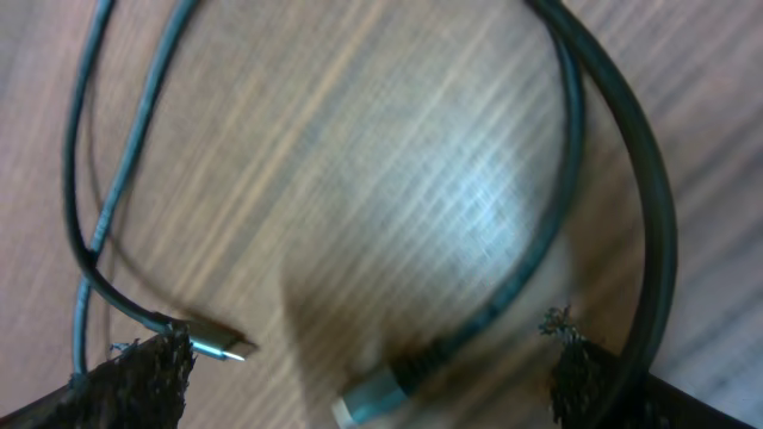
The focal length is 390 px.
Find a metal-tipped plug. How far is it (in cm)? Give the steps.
Location: (221, 343)
Opposite edges: (214, 357), (224, 328)
Size in pixels = √((224 - 214)² + (357 - 328)²) = 31 px
True size ≈ 1.1 cm
Distance from the camera = focal length × true size / size in pixels = 390 × 1.1 / 31 = 13.8 cm
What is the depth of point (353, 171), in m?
0.120
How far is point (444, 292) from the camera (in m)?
0.110
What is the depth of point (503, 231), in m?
0.103
